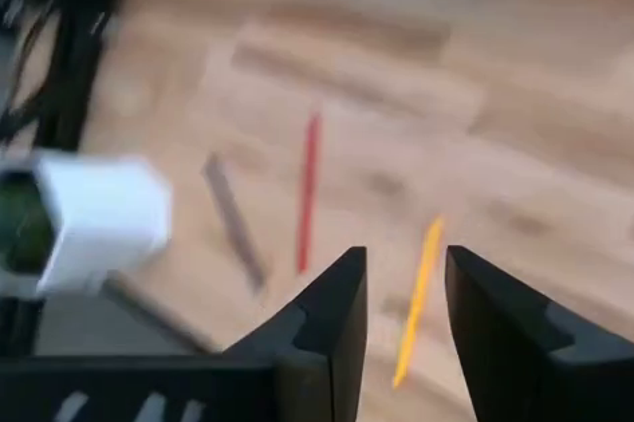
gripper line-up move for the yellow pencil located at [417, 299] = right 0.03 m, down 0.18 m
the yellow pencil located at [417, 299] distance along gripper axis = 0.24 m
